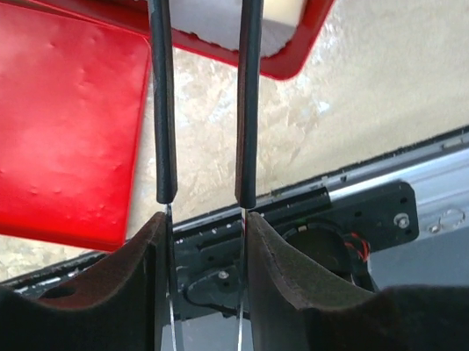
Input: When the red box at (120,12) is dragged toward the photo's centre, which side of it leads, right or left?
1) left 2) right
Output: 2
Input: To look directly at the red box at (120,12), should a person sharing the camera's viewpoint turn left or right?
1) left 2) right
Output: 1
